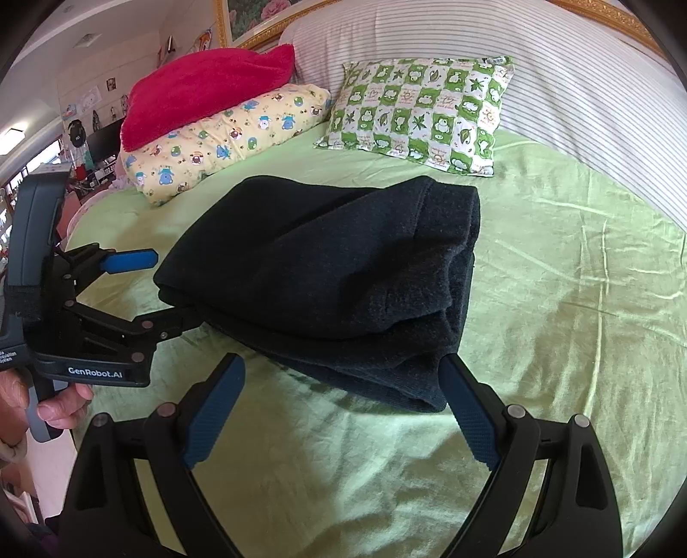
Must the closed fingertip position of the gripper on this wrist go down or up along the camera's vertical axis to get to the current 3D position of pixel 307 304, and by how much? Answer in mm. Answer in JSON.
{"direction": "up", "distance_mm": 24}

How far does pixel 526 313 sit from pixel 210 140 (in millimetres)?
607

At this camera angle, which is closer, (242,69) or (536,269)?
(536,269)

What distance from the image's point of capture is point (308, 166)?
42.9 centimetres

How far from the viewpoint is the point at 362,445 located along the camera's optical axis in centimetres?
13.4

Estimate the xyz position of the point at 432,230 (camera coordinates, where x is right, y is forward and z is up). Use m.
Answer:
(0.050, 0.138, 0.029)

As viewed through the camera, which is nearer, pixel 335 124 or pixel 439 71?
pixel 439 71

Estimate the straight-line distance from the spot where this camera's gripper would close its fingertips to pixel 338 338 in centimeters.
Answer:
1.0

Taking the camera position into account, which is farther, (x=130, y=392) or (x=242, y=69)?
(x=242, y=69)

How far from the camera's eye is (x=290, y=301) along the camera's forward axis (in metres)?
0.150

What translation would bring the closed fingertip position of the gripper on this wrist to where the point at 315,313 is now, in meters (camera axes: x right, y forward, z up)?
(-0.016, 0.015, 0.020)

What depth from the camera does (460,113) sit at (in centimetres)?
30.6

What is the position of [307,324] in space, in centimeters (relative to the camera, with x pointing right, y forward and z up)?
(-1.9, 14.2, -2.2)

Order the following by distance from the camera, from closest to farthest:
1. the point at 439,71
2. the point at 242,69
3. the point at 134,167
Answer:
1. the point at 439,71
2. the point at 134,167
3. the point at 242,69

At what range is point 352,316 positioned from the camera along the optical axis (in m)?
0.130

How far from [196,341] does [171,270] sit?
0.203 ft

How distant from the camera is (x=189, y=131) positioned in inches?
17.03

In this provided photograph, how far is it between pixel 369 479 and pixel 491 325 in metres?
0.140

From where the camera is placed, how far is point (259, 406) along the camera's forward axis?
0.505 ft

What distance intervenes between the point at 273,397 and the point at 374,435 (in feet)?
0.228

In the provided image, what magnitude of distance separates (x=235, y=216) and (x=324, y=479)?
203 mm

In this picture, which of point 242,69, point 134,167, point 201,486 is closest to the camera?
point 201,486

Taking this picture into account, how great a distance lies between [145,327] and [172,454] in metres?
0.101

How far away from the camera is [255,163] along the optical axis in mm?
488

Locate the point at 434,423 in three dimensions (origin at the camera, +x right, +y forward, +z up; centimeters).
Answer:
(5.6, 13.7, -8.5)

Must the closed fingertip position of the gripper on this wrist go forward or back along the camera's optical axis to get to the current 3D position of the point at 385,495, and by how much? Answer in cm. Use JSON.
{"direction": "back", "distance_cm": 1.9}

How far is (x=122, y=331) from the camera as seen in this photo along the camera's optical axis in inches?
4.18
